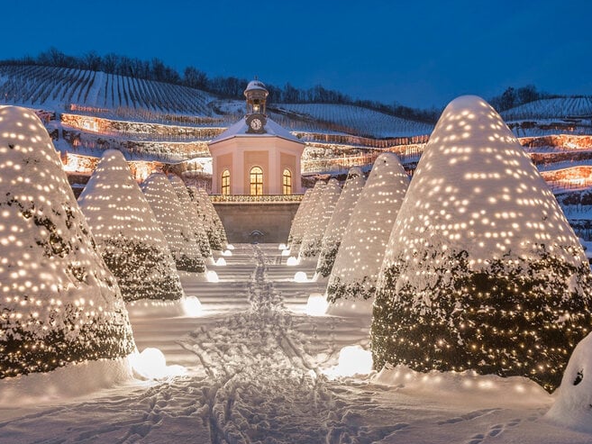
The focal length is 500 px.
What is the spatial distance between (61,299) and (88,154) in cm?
4425

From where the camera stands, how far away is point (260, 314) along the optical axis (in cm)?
922

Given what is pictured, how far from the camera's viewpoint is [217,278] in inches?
557

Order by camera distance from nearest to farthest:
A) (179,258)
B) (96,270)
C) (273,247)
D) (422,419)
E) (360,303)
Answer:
(422,419) → (96,270) → (360,303) → (179,258) → (273,247)

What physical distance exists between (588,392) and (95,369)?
3.95 meters

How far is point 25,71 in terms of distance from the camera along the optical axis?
6670cm

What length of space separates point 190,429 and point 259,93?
3722cm

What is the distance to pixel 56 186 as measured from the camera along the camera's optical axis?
15.6ft

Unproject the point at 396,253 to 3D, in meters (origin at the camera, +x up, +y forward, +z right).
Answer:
(-0.31, 5.15, 0.99)

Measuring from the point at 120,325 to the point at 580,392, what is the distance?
3916 millimetres

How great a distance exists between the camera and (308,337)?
24.2 ft

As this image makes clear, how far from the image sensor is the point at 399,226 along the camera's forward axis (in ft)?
17.4

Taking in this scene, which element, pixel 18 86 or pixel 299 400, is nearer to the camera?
pixel 299 400

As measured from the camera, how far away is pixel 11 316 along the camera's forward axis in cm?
410

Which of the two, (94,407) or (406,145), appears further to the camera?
(406,145)

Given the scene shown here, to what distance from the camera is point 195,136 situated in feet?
176

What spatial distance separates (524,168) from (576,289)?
1.19 m

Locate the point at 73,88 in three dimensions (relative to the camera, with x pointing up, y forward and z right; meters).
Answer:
(17.22, 62.47, -28.72)

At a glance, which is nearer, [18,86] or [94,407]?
[94,407]

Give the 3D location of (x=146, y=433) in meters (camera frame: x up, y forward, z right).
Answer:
(-1.50, 3.51, -1.06)

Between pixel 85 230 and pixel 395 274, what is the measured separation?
314 cm

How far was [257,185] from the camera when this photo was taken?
38500 mm

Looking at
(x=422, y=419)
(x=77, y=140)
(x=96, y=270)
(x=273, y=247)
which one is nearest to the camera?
(x=422, y=419)
